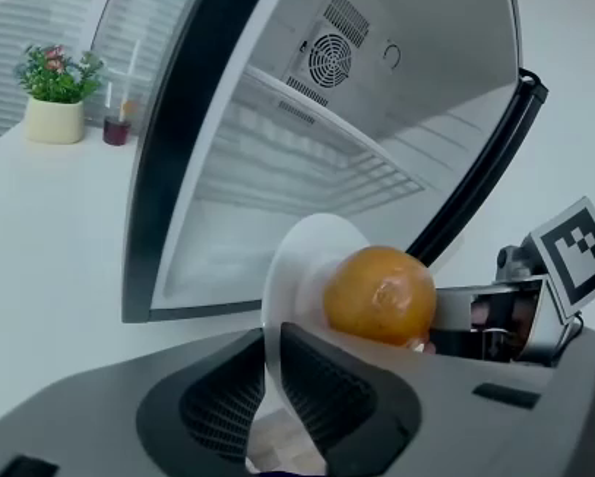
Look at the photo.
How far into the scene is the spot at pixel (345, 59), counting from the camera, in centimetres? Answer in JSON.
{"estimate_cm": 27.3}
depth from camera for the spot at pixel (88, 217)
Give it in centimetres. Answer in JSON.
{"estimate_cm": 20.6}
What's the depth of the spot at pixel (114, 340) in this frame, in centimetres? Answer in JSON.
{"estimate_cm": 14.3}
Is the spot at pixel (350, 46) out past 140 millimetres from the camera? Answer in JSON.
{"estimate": true}
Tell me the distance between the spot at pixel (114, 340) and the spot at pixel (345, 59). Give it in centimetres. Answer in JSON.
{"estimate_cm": 44.8}
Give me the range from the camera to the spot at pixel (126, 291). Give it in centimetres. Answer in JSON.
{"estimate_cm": 12.2}
